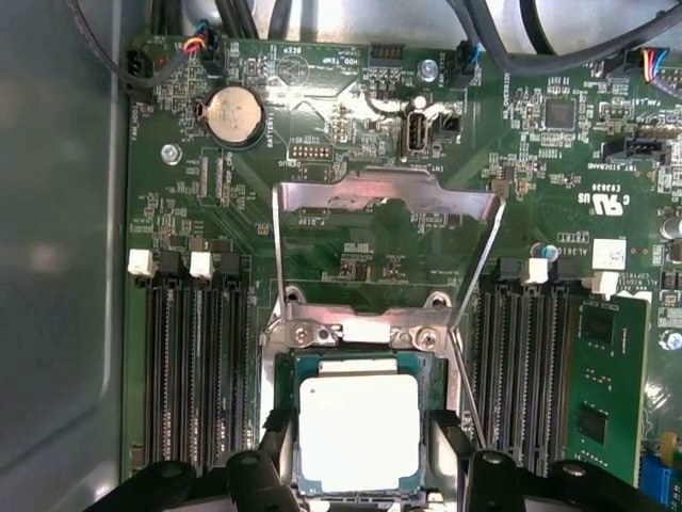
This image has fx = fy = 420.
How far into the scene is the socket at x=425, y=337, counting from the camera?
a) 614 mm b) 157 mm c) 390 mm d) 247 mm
b
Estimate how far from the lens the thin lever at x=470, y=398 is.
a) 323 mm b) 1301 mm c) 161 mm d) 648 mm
c
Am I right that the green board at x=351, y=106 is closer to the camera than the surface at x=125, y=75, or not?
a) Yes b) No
b
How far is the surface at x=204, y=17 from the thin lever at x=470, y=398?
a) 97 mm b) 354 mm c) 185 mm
c
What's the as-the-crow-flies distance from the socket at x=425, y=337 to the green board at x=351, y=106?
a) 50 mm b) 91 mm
b
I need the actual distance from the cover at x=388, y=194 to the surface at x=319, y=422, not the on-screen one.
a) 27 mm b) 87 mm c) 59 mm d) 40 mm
b
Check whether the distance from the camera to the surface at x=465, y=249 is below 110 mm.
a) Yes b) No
b
